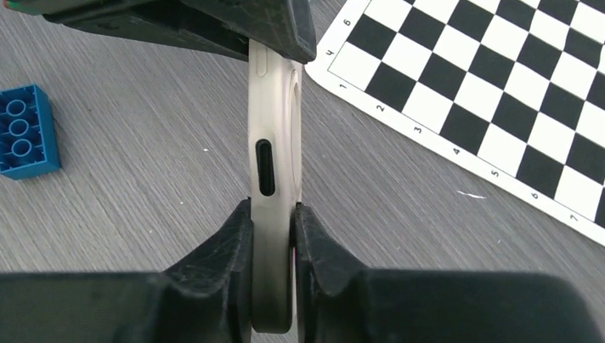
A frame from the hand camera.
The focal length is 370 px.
the point at <285, 271> range from camera	5 in.
distance camera to the point at <271, 23>	4 in.
the point at <595, 160> camera range	13 in.
camera range to the point at <325, 65>	13 in.
the point at <273, 319> depth from viewpoint	5 in.
